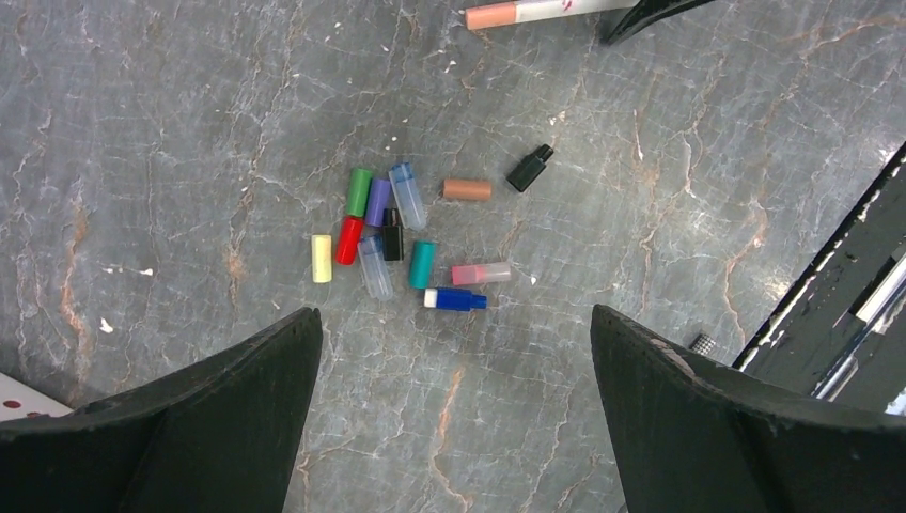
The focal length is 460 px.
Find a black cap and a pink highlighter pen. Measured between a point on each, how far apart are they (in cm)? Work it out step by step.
Black cap: pixel (530, 168), depth ≈ 29.7 cm
Pink highlighter pen: pixel (485, 273), depth ≈ 30.5 cm
Gap across the image ≈ 7.3 cm
Depth gap = 30.5 - 29.7 = 0.8 cm
Distance = √(gap across the image² + depth gap²) = √(7.3² + 0.8²) = 7.3 cm
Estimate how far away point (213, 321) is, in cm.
30.9
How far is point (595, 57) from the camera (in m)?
0.298
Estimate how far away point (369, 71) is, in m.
0.291
